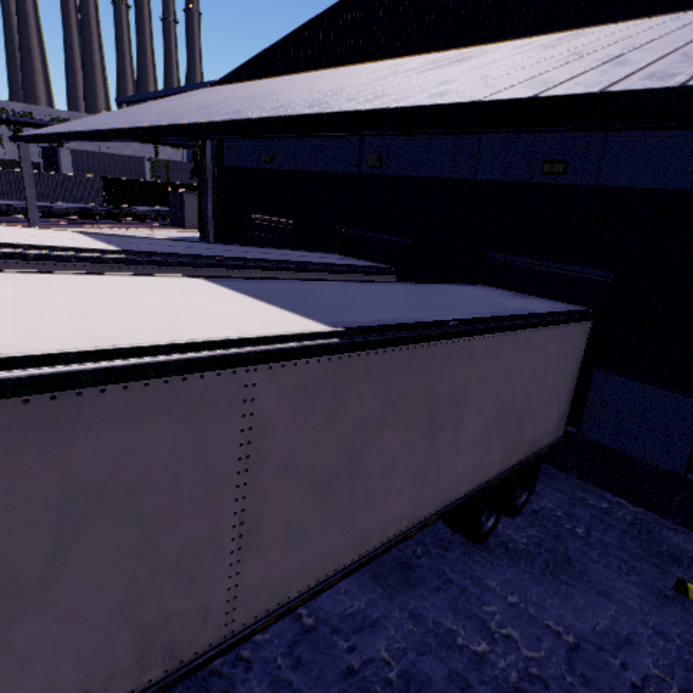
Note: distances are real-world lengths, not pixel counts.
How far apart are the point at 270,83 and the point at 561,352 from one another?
9589mm

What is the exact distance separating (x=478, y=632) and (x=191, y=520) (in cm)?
465

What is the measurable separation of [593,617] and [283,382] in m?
6.09

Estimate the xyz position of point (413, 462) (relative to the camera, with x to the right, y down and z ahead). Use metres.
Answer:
(0.83, 1.39, 5.46)

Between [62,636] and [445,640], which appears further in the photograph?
[445,640]

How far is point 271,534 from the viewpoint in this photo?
163 inches

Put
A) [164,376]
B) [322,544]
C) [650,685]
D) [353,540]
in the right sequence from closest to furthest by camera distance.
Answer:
[164,376] → [322,544] → [353,540] → [650,685]

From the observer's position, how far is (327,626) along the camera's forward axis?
239 inches

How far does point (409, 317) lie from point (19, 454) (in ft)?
11.8

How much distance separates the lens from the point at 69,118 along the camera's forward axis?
54.3 meters

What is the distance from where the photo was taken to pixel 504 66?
5056 mm

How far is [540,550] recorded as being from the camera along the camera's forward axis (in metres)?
7.75

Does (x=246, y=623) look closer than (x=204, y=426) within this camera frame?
No

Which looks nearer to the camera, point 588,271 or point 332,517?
point 332,517

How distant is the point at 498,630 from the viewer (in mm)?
6133

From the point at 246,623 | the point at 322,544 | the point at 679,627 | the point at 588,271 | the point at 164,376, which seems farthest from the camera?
the point at 588,271

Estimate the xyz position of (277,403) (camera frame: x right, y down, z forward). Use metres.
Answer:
(-0.54, 0.46, 3.77)

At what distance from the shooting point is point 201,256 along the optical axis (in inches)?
328

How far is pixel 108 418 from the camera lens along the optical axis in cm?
291

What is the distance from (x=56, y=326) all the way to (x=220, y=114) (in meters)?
5.18

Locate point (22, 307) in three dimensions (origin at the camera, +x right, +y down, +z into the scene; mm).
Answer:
(-2280, -279, 3491)

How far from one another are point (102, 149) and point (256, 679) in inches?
2568

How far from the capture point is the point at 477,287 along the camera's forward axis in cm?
968
